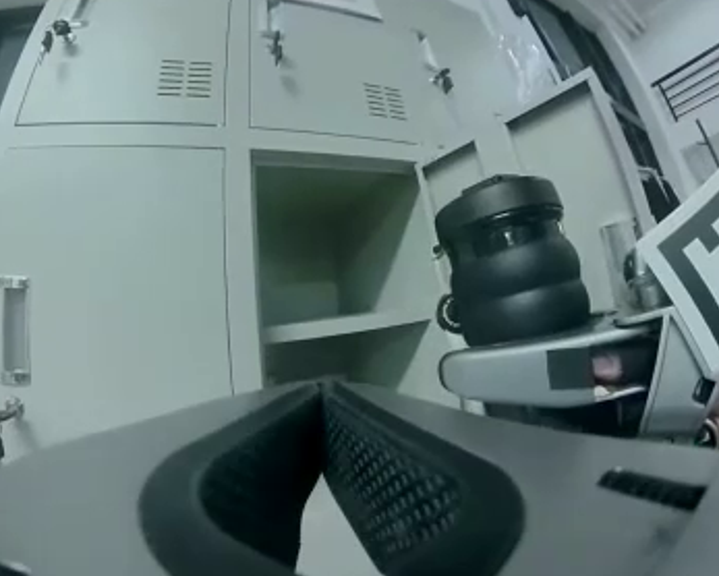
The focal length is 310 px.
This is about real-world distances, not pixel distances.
What is the Euclidean distance between the spot at pixel (110,32) and the spot at pixel (516,102)?
0.798 metres.
Report the point-to-point distance between the spot at pixel (61,25) and the spot at pixel (506,197).
0.539 metres.
Distance of the spot at pixel (123,239) relative to the spot at pixel (355,63)?
0.430 metres.
I'd like the distance from the camera to the spot at pixel (506,197).
0.174 metres.
From where this photo was taken, how far away is the spot at pixel (110,32)?
0.259 metres.
What depth would a depth sensor at the camera report for the spot at pixel (123,239)?
0.271 metres.
what is distance of the spot at pixel (61,25) to the camera
0.203 metres.
hey which is further back, the spot at pixel (355,63) or the spot at pixel (154,276)
The spot at pixel (355,63).
